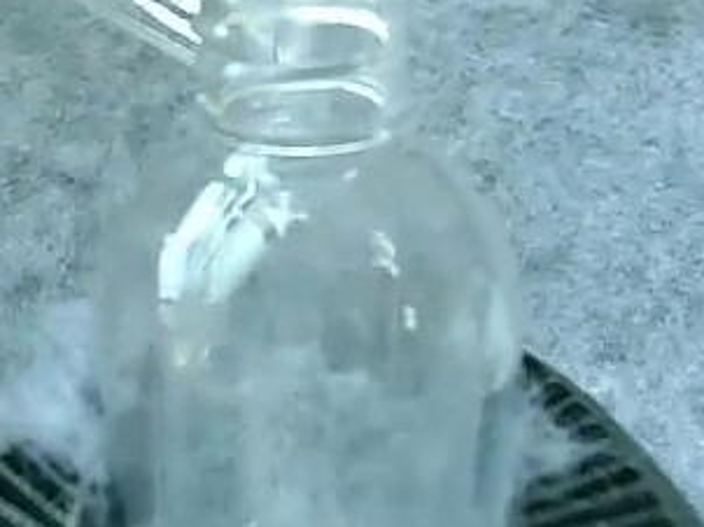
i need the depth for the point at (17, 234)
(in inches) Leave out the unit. 9.5
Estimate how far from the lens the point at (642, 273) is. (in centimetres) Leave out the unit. 24.2
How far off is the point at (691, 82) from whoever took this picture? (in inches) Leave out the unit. 10.9
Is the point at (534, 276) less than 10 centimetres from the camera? No
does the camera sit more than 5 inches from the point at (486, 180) Yes
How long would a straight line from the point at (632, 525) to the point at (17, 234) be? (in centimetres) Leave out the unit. 17.7
